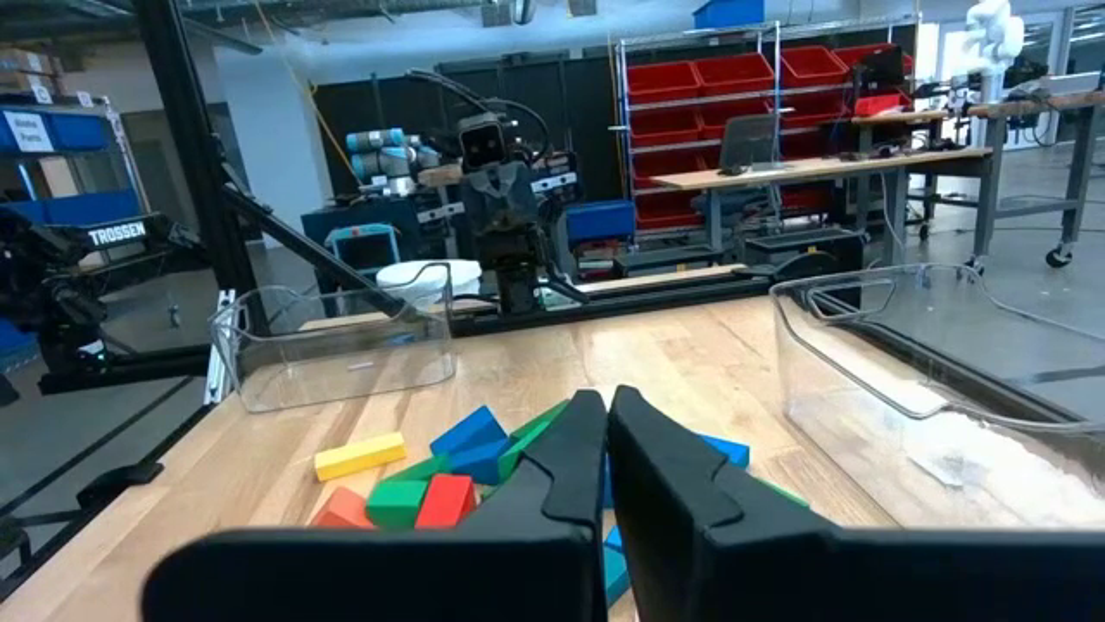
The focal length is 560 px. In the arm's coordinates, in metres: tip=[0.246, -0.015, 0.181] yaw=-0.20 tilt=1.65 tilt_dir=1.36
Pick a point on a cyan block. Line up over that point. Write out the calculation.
Cyan block: pixel (477, 431)
Going straight down, the gripper lands: below the image
Gap right in the image ≈ -0.104 m
Gap up in the image ≈ 0.334 m
Image right, in the arm's axes = (cos(yaw), sin(yaw)) = (cos(-0.20), sin(-0.20)) = (0.980, -0.199)
Image up, in the arm's axes = (-sin(yaw), cos(yaw)) = (0.199, 0.980)
Move = gap right * image right + gap up * image up = -0.104 * (0.980, -0.199) + 0.334 * (0.199, 0.980) = (-0.035, 0.348) m
Target = tip + move = (0.246, -0.015) + (-0.035, 0.348) = (0.211, 0.333) m
Distance to move = sqrt((-0.035)^2 + 0.348^2) = 0.350 m
Lined up before the move (within 0.02 m)? 0.350 >= 0.02, so no
